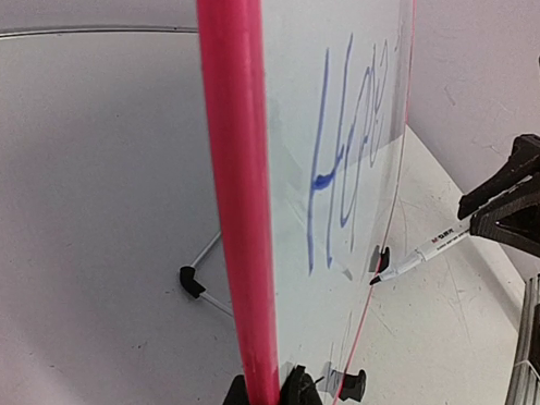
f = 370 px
The marker at <440, 243> doesn't move, so does the whiteboard at <335, 1> have to travel farther from the camera or closer to the camera to get to it?
Options: closer | farther
farther
Pick the marker at <440, 243> as your reference: is the whiteboard at <335, 1> to the left or to the right in the frame?
Options: right | left
left
If the robot picked up the marker at <440, 243>, which way would it have to carry it in the image to reach the board at <307, 45>, down or up?
Options: up | down
up
To place the whiteboard at <335, 1> at the marker at <440, 243>, would a person move it down or up in the picture?
Options: down | up
down
Along the horizontal axis of the image, is the board at <307, 45> left or right of the marker at <440, 243>?
Options: right | left
left
Does the board at <307, 45> have to move farther from or closer to the camera to get to the marker at <440, 243>?
Options: farther | closer
farther
